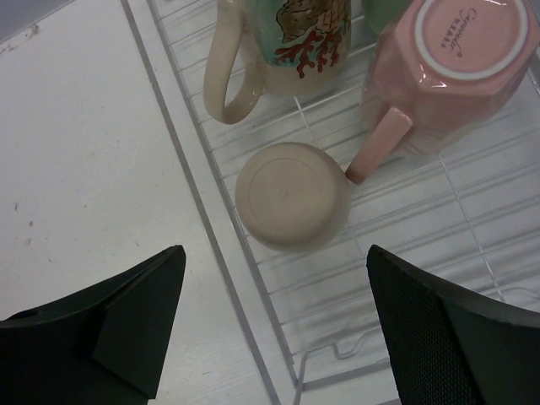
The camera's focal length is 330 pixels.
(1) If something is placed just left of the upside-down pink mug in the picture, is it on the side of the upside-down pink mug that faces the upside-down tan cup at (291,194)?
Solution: yes
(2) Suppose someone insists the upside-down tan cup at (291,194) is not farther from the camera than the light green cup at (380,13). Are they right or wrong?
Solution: right
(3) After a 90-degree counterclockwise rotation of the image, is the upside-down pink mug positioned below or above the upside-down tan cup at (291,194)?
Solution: above
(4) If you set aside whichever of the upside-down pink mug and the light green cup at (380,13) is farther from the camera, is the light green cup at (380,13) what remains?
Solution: no
